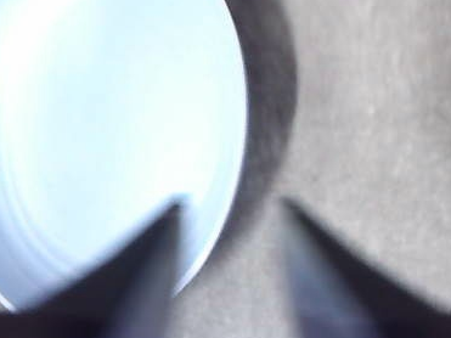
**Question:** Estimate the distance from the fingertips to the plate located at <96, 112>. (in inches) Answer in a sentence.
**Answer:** From the fingertips, the distance to the plate located at <96, 112> comes to 7.0 in.

